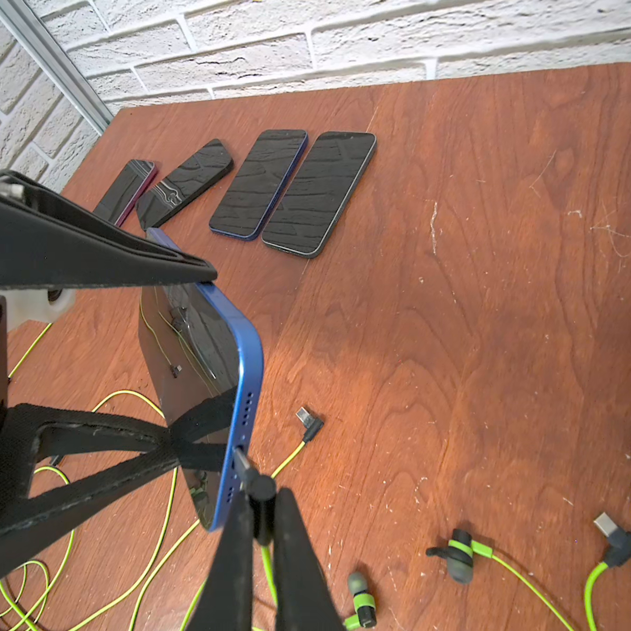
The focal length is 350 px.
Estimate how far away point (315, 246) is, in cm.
33.7
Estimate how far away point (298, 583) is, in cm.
6.4
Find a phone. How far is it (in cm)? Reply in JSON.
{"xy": [298, 229], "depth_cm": 35.4}
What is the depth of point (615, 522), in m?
0.185
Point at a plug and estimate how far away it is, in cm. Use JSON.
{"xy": [624, 542], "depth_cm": 17.6}
